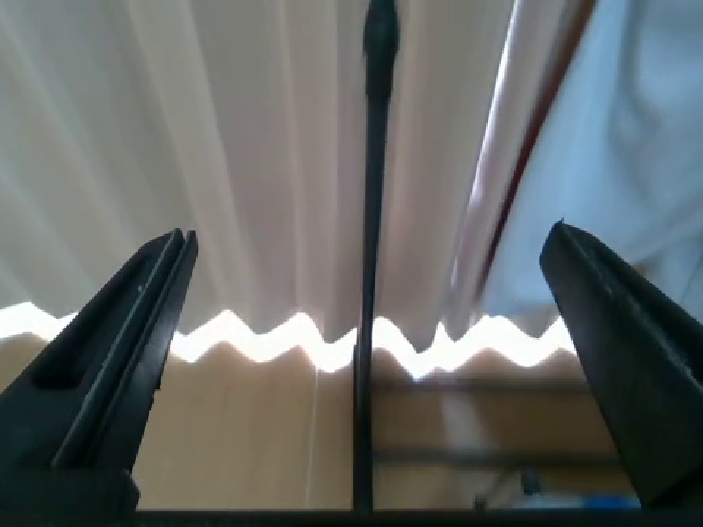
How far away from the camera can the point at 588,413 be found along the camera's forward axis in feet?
3.379

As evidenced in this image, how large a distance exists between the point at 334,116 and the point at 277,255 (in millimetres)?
358

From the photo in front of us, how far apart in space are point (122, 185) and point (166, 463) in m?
0.595

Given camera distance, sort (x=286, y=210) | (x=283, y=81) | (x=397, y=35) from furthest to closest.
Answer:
1. (x=286, y=210)
2. (x=283, y=81)
3. (x=397, y=35)

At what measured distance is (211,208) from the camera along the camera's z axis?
840 mm

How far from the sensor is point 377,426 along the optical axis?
3.380 feet

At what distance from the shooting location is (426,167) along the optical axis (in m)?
0.770

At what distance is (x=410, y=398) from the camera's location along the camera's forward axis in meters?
1.066

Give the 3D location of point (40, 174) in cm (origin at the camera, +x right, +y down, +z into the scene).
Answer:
(-54.7, -15.6, 80.9)

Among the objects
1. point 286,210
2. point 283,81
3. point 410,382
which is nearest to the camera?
point 283,81

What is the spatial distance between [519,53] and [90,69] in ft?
1.883

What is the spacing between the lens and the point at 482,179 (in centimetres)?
76.2

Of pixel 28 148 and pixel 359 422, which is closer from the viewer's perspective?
pixel 28 148

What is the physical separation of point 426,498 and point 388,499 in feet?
0.243

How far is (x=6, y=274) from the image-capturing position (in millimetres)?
1083

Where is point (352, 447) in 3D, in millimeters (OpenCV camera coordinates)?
(-1, 384, 999)

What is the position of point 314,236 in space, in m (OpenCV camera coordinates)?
(-0.072, -0.051, 0.886)

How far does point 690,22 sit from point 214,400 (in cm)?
104.0

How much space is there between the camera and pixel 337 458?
3.249 feet

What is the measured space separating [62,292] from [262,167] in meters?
0.697

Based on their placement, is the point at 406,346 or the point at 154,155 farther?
the point at 406,346

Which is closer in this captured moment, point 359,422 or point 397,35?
point 397,35

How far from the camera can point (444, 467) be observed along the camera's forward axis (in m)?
0.976
